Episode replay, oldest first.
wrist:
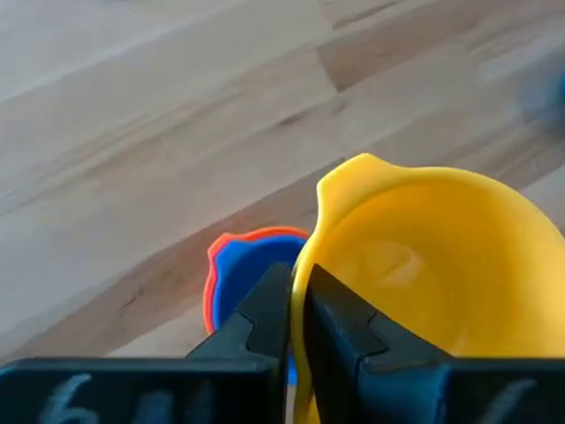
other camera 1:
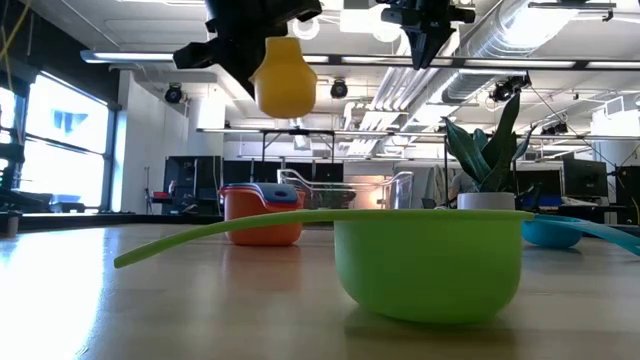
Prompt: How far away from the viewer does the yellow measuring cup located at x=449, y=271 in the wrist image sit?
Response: 132 millimetres

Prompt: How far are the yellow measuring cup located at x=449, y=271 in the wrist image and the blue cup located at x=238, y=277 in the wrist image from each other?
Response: 108 millimetres

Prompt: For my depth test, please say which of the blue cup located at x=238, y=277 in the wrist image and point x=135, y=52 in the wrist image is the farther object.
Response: Point x=135, y=52 in the wrist image

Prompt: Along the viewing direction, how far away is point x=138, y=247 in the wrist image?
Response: 249 millimetres

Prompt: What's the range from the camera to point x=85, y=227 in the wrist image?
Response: 243 millimetres

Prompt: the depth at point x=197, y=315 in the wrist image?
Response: 253 millimetres

